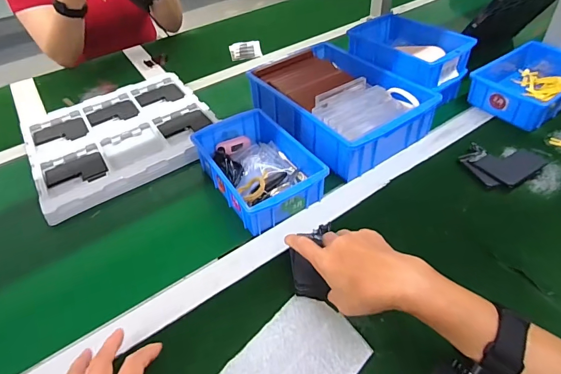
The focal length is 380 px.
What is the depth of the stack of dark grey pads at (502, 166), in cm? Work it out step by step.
Endpoints: (457, 160), (541, 170)
True span: about 13.4 cm
Span in the image = sqrt((541 - 457)^2 + (170 - 160)^2) = 85 px
Depth = focal length * true span / span in the image = 380 * 13.4 / 85 = 59.9 cm
